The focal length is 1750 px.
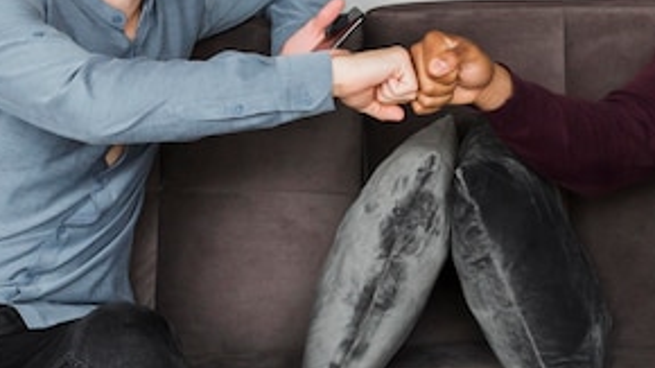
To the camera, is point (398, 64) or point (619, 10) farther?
point (619, 10)

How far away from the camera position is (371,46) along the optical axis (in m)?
3.00

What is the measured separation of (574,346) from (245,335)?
0.63 metres

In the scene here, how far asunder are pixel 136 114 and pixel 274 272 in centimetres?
66

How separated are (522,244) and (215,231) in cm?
63

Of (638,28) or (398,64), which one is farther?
(638,28)

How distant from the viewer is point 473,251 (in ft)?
8.24

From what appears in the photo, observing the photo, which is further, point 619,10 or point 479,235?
point 619,10

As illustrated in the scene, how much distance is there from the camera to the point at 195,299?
2.92m

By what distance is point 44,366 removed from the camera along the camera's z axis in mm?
2390

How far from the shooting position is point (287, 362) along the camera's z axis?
2837 mm

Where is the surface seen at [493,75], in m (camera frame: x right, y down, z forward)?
(0.24, -0.16, 2.57)

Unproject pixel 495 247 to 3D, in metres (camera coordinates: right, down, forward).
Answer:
(0.24, 0.09, 2.50)

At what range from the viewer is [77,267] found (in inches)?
103

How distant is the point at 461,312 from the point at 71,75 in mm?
864

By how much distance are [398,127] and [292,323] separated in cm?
38

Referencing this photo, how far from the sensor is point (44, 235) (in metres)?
2.57

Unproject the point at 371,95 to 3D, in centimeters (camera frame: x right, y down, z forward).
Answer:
(6, -13, 252)

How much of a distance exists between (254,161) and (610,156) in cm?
60

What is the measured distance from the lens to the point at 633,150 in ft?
9.09

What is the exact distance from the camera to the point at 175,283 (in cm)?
292
